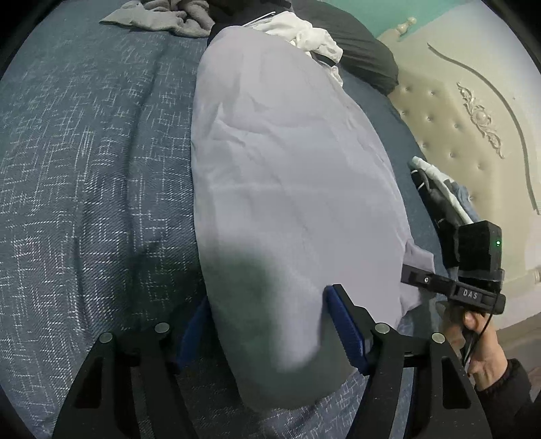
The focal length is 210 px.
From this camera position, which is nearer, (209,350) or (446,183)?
(209,350)

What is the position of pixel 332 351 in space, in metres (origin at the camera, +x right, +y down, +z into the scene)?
(0.035, 0.071, 0.101)

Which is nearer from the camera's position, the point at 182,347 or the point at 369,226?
the point at 182,347

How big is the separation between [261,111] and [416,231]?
0.35 metres

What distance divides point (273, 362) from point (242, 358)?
0.02 m

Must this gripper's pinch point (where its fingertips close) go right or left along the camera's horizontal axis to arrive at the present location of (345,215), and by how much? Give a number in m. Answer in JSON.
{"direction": "right", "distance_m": 0.054}

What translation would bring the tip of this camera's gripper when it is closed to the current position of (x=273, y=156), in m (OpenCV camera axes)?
(0.001, -0.082, 0.002)

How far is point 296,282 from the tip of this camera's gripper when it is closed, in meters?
0.03

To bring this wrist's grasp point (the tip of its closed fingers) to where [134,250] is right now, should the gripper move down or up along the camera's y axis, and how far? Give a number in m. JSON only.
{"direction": "up", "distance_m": 0.023}

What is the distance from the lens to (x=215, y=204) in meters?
0.11

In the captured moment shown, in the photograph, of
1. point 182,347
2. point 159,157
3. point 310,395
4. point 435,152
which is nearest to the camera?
point 182,347

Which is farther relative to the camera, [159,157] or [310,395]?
[159,157]

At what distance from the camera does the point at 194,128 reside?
0.415 feet

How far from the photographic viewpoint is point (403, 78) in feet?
2.20

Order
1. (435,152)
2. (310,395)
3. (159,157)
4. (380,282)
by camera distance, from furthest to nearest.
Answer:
1. (435,152)
2. (380,282)
3. (159,157)
4. (310,395)

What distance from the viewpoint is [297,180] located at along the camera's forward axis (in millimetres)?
135

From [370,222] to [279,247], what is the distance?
8.8 centimetres

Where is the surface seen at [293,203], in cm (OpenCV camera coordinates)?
(1.3, -1.5, 12.7)

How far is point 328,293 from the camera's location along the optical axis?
0.11m

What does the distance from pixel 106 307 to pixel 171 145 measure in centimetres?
10.5

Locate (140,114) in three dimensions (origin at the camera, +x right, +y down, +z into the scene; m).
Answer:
(-0.092, -0.079, 0.109)

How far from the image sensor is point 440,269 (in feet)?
1.15

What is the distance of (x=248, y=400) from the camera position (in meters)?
0.08

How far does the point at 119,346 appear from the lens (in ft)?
0.18

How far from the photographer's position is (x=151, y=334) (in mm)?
64

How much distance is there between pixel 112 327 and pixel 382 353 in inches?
4.62

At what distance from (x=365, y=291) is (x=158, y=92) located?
218 millimetres
